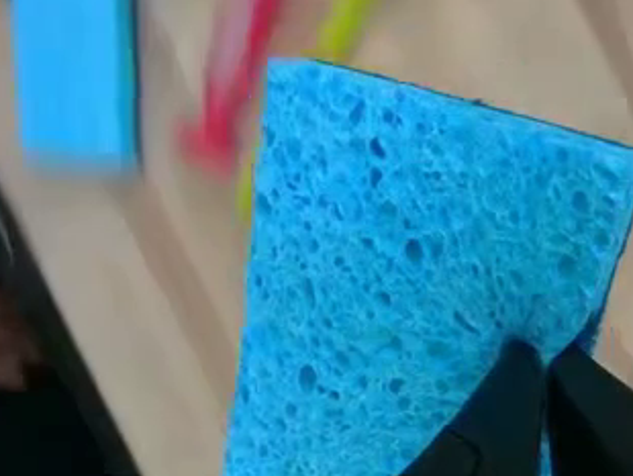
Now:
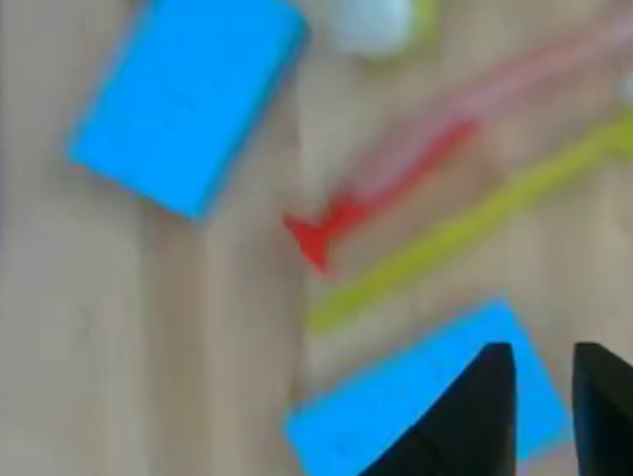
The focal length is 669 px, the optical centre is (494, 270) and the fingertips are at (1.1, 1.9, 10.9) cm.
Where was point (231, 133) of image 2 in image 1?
[114, 78]
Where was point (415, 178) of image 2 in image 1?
[260, 40]
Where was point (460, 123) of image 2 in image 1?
out of view
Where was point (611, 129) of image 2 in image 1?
out of view
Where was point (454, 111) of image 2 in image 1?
out of view
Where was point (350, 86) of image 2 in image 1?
out of view
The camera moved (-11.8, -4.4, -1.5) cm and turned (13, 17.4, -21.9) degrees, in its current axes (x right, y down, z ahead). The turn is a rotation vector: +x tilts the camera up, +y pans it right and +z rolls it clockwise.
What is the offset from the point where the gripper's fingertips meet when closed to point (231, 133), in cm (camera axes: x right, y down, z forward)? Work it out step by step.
Same point in image 1: (114, 78)
Lens distortion: small
Corrected for the turn = (114, 78) rotated by (-13, -17.4, 21.9) degrees = (-75, 19)
Parallax in x = -75 - 231 = -306 px
Pixels from centre = -75 - 494 = -569 px
Depth = (focal length × move right - pixels from centre × move ahead) / parallax = (669 × (-11.8) - (-569) × (-1.5)) / (-306) = (-7894.2 - 853.5) / (-306) = -8747.7 / (-306) = 28.6 cm
Right of the camera = (x - centre x) × depth / focal length = (231 - 494) × 28.6 / 669 = -11.2 cm
Down from the camera = (y - centre y) × depth / focal length = (133 - 270) × 28.6 / 669 = -5.9 cm
Offset = (right, down, depth) - fingertips = (-11.2, -5.9, 28.6) - (1.1, 1.9, 10.9) = (-12.3, -7.8, 17.7) cm
Between the fingers? no
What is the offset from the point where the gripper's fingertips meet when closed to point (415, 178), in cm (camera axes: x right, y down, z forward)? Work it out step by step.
Same point in image 1: (260, 40)
Lens distortion: small
Corrected for the turn = (260, 40) rotated by (-13, -17.4, 21.9) degrees = (118, 63)
Parallax in x = 118 - 415 = -297 px
Pixels from centre = 118 - 494 = -376 px
Depth = (focal length × move right - pixels from centre × move ahead) / parallax = (669 × (-11.8) - (-376) × (-1.5)) / (-297) = (-7894.2 - 564) / (-297) = -8458.2 / (-297) = 28.5 cm
Right of the camera = (x - centre x) × depth / focal length = (415 - 494) × 28.5 / 669 = -3.4 cm
Down from the camera = (y - centre y) × depth / focal length = (178 - 270) × 28.5 / 669 = -3.9 cm
Offset = (right, down, depth) - fingertips = (-3.4, -3.9, 28.5) - (1.1, 1.9, 10.9) = (-4.5, -5.8, 17.6) cm
Between the fingers? no
